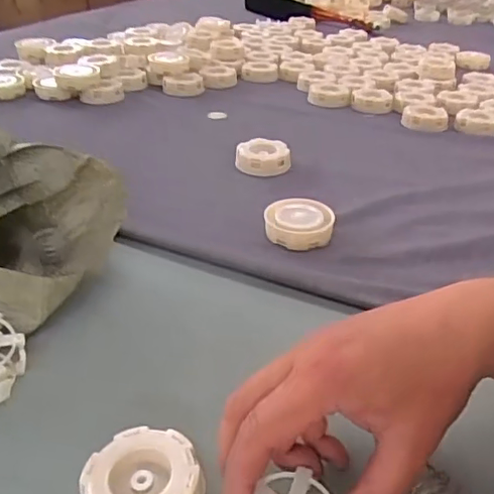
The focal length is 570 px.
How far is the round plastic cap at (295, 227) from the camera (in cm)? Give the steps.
Edges: (263, 221), (336, 221)
True span ≈ 6.8 cm
Apparent span = 336 − 263 = 73 px
Depth = focal length × true span / apparent span = 570 × 6.8 / 73 = 53.1 cm
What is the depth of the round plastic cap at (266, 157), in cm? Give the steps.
Edges: (235, 157), (291, 157)
True span ≈ 6.6 cm
Apparent span = 291 − 235 = 56 px
Depth = focal length × true span / apparent span = 570 × 6.6 / 56 = 67.2 cm
